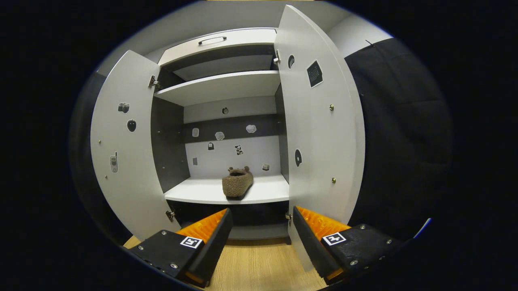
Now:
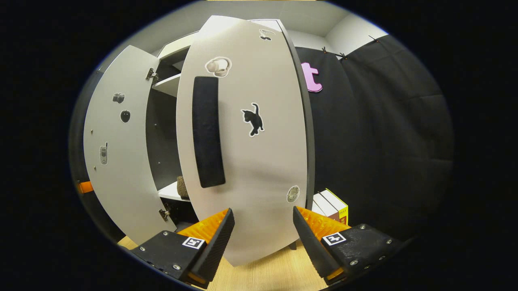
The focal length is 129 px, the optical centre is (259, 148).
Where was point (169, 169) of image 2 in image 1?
[173, 172]
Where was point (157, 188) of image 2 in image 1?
[163, 191]
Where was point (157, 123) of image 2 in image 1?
[160, 130]
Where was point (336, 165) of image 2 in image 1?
hidden
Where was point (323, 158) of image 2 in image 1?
hidden
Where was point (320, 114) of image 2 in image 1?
hidden
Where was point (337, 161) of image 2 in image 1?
hidden
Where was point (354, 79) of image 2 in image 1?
hidden
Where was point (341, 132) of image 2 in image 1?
hidden
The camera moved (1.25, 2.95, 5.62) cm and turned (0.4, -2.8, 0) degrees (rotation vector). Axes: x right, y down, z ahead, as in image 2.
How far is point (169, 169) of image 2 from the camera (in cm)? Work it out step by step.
Same point in image 1: (173, 172)
Lens distortion: too large to triangulate
Depth by eye: about 45.4 cm
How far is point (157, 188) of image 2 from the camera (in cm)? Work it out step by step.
Same point in image 1: (163, 191)
Lens distortion: too large to triangulate
Depth by eye: about 34.5 cm
